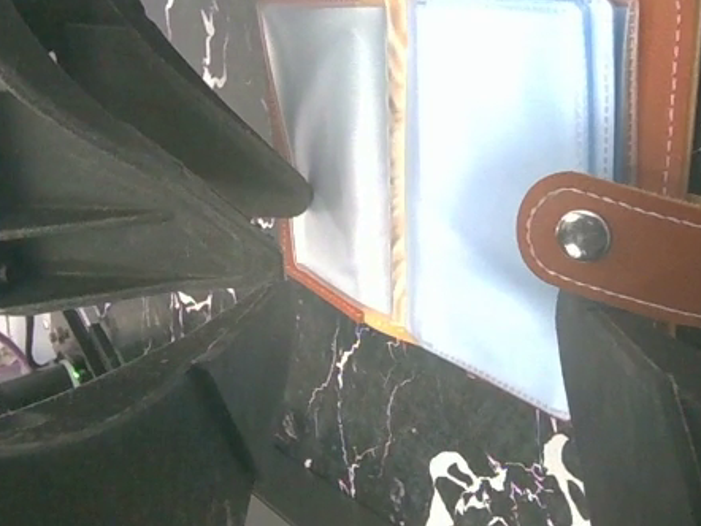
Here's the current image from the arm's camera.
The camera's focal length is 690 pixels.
Before grasping the wallet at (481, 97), does the gripper need to go left?
(A) Yes (B) No

B

gripper pushed 20 millimetres where it points... still short of the wallet?
(A) Yes (B) No

A

